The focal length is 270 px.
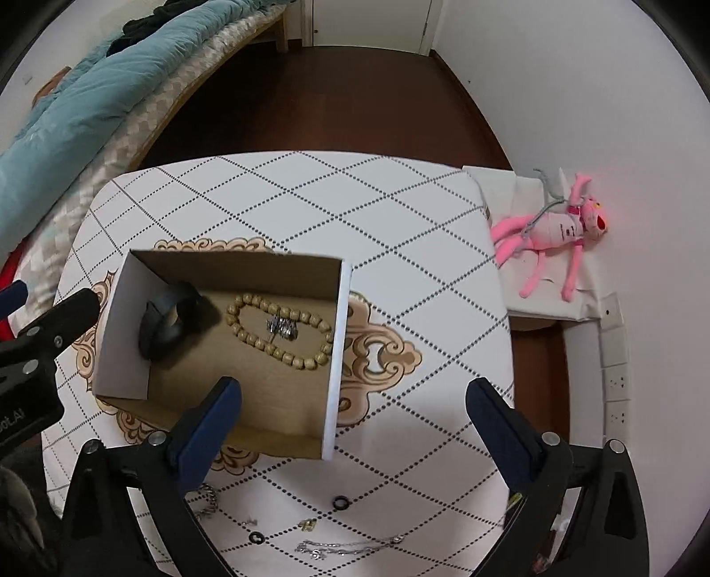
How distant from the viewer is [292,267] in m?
0.182

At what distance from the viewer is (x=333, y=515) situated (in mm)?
173

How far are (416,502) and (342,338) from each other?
0.161 meters

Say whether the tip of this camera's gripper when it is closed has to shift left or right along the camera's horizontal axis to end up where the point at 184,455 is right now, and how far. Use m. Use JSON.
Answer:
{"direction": "left", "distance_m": 0.050}

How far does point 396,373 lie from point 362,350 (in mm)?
34

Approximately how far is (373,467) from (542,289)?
58.0 cm

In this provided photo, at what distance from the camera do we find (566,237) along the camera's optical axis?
501 millimetres

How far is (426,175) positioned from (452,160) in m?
0.835

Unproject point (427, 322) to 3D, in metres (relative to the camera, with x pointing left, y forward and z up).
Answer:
(-0.065, 0.233, -0.018)

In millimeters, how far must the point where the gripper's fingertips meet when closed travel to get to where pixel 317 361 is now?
83

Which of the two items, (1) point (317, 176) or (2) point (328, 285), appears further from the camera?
(1) point (317, 176)

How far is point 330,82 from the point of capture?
3.598ft

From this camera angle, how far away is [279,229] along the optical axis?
0.833ft

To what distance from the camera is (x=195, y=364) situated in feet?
0.668

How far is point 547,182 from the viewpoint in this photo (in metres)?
0.587

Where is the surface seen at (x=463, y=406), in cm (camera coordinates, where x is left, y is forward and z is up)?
(-9.5, 21.0, -9.0)

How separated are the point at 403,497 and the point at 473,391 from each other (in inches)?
5.97

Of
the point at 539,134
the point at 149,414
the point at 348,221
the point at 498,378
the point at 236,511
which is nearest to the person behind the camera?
the point at 149,414

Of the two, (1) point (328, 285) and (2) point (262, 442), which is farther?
(1) point (328, 285)

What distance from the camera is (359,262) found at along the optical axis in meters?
0.247

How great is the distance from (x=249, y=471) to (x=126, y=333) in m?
0.149

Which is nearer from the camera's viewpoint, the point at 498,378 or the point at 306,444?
the point at 306,444

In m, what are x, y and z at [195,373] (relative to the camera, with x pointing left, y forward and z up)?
(0.135, 0.201, -0.061)

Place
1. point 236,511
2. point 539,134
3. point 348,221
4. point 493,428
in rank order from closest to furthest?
point 493,428
point 236,511
point 348,221
point 539,134

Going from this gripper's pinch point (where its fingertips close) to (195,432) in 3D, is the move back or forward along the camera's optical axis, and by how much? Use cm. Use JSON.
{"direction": "back", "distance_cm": 6.1}

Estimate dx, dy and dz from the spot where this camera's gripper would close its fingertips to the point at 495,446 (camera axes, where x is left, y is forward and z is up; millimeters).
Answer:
(-49, -53, -14)

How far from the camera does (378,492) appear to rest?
0.182 metres
